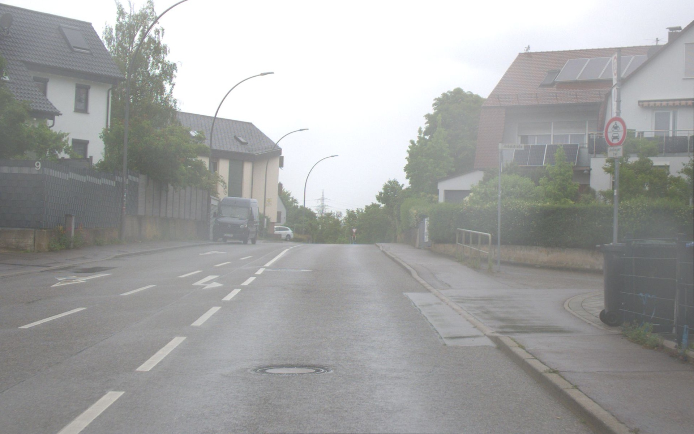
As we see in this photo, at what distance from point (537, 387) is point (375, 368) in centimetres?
183

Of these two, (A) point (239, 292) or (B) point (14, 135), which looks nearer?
(A) point (239, 292)

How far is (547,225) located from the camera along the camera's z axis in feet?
128

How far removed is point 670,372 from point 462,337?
13.1 feet

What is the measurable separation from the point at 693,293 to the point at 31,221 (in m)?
28.3

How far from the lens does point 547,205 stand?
39.3m

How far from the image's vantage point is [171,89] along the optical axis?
254ft

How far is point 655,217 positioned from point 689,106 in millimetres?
20590

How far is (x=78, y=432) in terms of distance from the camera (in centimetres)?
834

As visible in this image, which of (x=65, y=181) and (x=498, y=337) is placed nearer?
(x=498, y=337)

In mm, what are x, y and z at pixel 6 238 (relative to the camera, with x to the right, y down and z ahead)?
(-10136, 783, 37105)

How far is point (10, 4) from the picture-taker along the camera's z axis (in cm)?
5940

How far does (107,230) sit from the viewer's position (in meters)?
44.1

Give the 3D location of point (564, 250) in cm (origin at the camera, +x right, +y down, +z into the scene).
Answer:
(690, 117, 3895)

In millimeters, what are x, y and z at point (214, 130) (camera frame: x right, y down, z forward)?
(-7235, -4571, 68985)

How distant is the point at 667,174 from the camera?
4990 centimetres

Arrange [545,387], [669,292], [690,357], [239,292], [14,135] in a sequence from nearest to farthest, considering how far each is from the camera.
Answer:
1. [545,387]
2. [690,357]
3. [669,292]
4. [239,292]
5. [14,135]

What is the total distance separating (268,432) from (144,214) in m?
44.0

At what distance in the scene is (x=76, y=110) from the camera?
60.0 meters

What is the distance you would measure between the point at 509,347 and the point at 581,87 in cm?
5070

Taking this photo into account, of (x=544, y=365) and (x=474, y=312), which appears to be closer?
(x=544, y=365)

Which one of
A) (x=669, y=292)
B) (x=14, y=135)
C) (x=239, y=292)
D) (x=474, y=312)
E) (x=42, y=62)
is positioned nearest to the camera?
(x=669, y=292)

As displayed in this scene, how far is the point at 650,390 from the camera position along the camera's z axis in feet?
32.1
